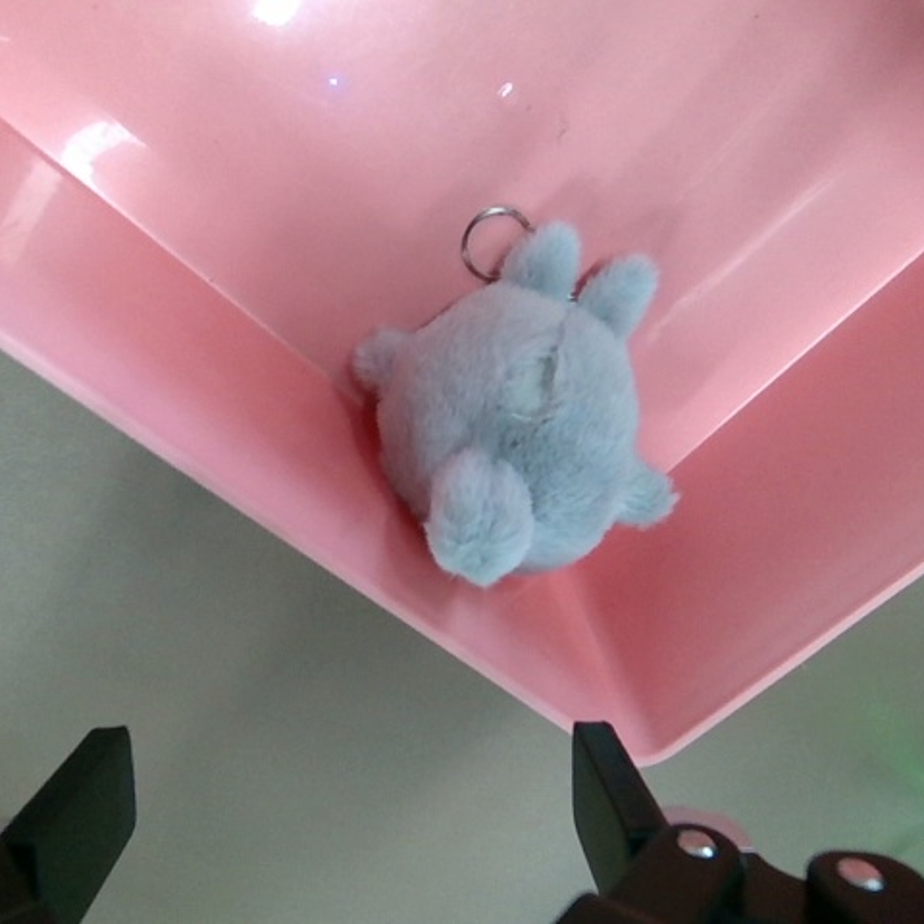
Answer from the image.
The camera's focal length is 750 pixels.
Seen from the wrist camera, if a straight sideways move brings the gripper against the plush toy, which side of the plush toy, left or right, stays untouched?
Answer: right
Sweeping right in the camera image, does the gripper travel away from or toward the plush toy?
Answer: toward
